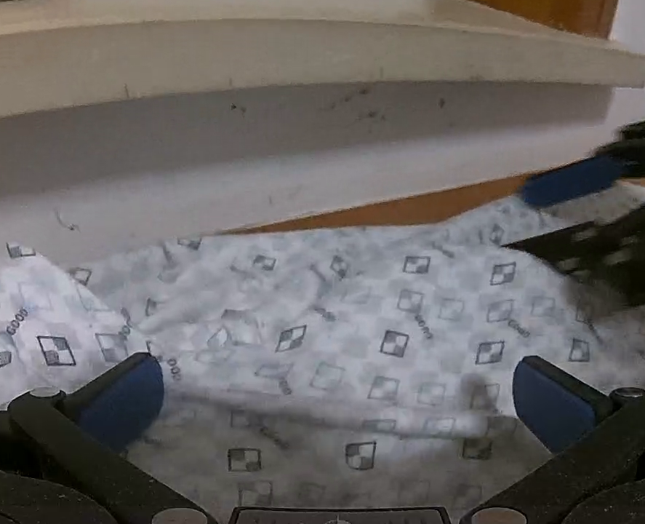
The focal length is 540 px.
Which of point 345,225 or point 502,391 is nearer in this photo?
point 502,391

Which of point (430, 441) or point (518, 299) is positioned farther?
point (518, 299)

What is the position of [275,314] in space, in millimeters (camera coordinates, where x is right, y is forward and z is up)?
(-17, 195, -19)

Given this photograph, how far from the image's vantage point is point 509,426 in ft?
0.519

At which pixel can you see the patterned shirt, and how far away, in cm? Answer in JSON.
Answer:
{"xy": [327, 314], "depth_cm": 19.3}

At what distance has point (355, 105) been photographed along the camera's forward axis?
265 millimetres

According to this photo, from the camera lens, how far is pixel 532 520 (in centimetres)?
6.2

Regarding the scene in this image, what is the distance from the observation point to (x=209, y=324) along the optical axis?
0.619 feet

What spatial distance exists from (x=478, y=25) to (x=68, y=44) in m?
0.188

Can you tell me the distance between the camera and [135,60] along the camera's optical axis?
6.03 inches

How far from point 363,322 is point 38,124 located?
0.143 m

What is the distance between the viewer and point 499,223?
0.823 feet

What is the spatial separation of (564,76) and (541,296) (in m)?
0.161

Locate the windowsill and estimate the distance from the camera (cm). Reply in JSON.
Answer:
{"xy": [182, 38], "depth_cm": 15.7}

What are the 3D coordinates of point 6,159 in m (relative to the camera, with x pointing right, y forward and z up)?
(-0.123, 0.182, 0.038)

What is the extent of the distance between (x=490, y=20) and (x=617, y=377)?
0.197 metres

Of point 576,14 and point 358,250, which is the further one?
point 576,14

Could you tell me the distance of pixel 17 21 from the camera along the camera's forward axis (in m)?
0.138

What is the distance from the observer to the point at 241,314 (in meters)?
0.194
